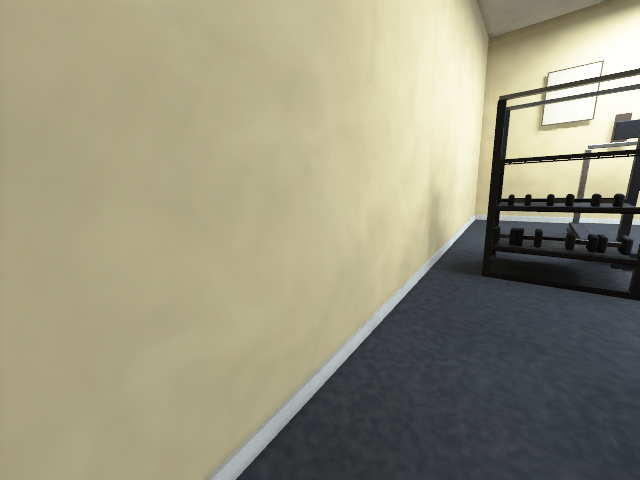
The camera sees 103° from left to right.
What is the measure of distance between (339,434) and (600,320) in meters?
1.812

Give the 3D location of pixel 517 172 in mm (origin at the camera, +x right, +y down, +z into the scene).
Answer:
(3368, -1151, 4389)

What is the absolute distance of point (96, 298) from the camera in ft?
1.830

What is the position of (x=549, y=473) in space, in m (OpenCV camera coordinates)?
(0.755, 0.768, 0.847)

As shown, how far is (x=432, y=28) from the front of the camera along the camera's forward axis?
2061 millimetres

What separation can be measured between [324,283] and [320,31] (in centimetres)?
106.2

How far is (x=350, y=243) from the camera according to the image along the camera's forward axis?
138.0 cm

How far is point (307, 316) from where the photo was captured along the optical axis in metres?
1.148

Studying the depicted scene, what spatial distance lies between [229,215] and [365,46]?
3.809 ft

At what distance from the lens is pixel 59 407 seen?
528 mm

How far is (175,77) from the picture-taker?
25.08 inches

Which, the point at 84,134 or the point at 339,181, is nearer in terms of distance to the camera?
the point at 84,134

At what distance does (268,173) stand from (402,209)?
4.288 ft

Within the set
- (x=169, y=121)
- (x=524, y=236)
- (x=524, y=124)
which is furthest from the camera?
(x=524, y=124)

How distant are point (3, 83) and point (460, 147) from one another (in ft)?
12.611

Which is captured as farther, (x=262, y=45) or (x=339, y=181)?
(x=339, y=181)

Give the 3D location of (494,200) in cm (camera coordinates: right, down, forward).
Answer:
(148.5, -33.6, 219.1)

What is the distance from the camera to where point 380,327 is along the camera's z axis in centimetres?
170.3

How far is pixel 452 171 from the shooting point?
10.184ft

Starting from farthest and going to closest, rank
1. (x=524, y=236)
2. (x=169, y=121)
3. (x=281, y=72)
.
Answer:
1. (x=524, y=236)
2. (x=281, y=72)
3. (x=169, y=121)

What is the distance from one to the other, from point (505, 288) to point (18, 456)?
2.658 metres

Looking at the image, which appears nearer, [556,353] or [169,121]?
[169,121]

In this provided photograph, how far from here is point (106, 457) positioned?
1.971 ft
